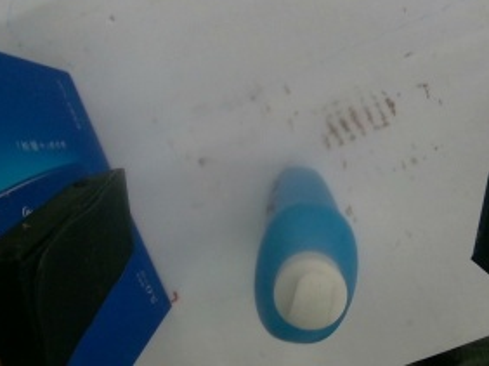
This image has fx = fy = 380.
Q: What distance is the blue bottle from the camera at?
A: about 6.9 in
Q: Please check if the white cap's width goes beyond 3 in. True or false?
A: false
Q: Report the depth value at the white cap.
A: about 6.5 in
